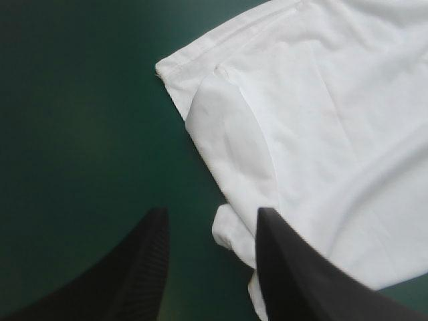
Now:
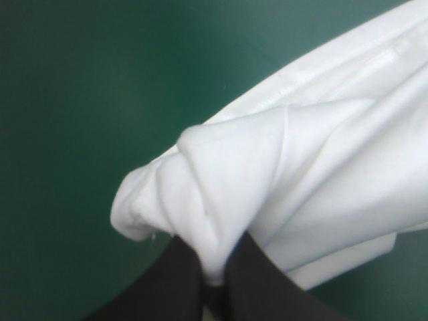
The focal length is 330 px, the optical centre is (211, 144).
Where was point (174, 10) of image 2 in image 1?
[176, 30]
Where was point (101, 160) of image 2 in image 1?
[124, 118]
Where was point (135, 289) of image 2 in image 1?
on the gripper
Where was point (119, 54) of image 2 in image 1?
[138, 54]
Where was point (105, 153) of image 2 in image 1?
[127, 113]
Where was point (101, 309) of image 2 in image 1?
on the gripper
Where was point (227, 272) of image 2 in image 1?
on the gripper
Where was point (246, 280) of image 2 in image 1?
on the gripper
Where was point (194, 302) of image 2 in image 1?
on the gripper
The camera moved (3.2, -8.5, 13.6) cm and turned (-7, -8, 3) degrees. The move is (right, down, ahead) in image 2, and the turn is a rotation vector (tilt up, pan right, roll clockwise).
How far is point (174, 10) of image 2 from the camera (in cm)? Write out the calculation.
Same point in image 1: (176, 30)
Lens distortion: small
Without the rotation = (176, 30) rotated by (7, 8, -3) degrees = (214, -16)
Disparity in x = 214 - 174 = 40 px
Pixels from centre = 214 - 211 = 3 px
Depth = (focal length · move right - pixels from centre · move ahead) / disparity = (330 · 3.2 - 3 · 13.6) / 40 = (1056 - 40.8) / 40 = 1015.2 / 40 = 25.4 cm
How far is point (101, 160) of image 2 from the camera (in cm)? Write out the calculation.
Same point in image 1: (124, 118)
Lens distortion: small
Without the rotation = (124, 118) rotated by (7, 8, -3) degrees = (169, 81)
Disparity in y = 81 - 160 = -79 px
Pixels from centre = 81 - 144 = -63 px
Depth = (focal length · move down - pixels from centre · move ahead) / disparity = (330 · (-8.5) - (-63) · 13.6) / (-79) = (-2805 - (-856.8)) / (-79) = -1948.2 / (-79) = 24.7 cm
